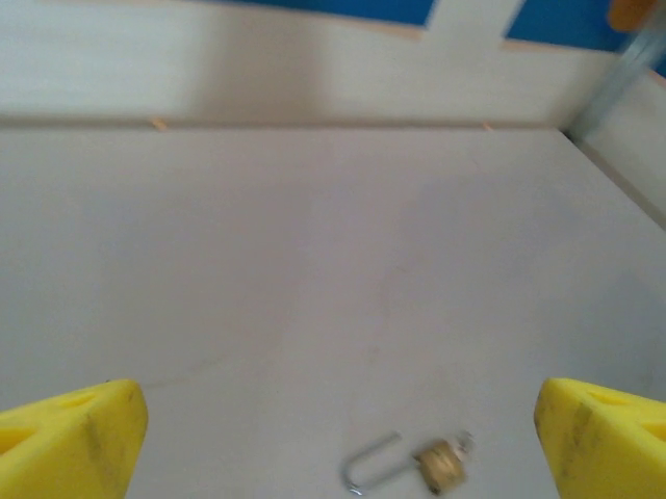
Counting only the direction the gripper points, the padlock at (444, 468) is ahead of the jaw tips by 11.9cm.
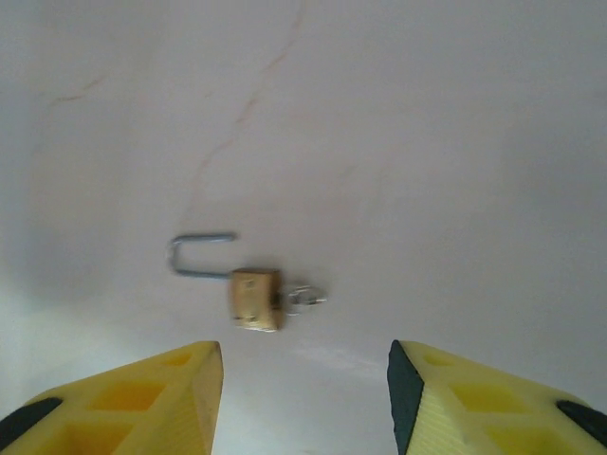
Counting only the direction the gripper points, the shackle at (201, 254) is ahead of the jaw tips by 11.5cm.
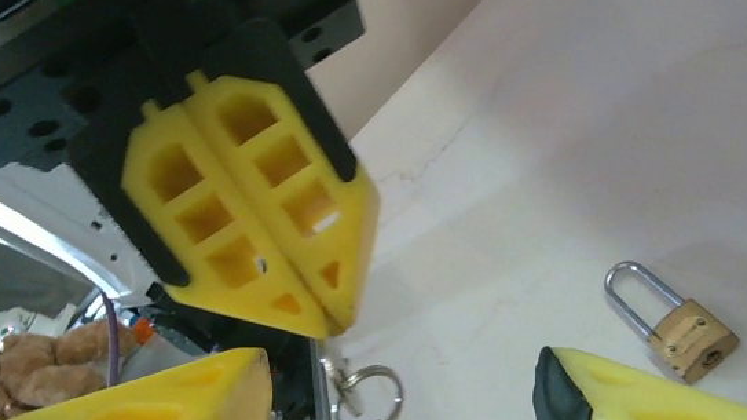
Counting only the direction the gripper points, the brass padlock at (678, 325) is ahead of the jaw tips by 12.2cm.
